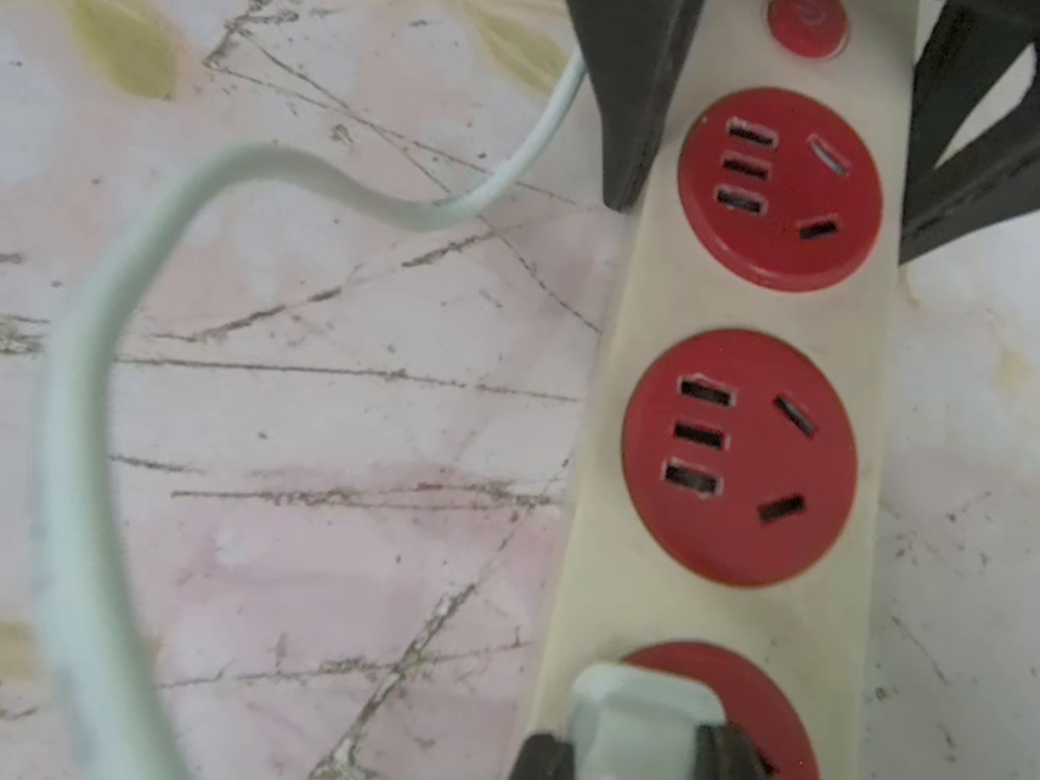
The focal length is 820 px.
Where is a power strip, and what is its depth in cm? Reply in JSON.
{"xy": [775, 40], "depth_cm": 15.4}
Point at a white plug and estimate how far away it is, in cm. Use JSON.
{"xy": [638, 713], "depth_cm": 9.3}
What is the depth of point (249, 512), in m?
0.144
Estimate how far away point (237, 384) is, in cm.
15.2
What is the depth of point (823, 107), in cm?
14.9
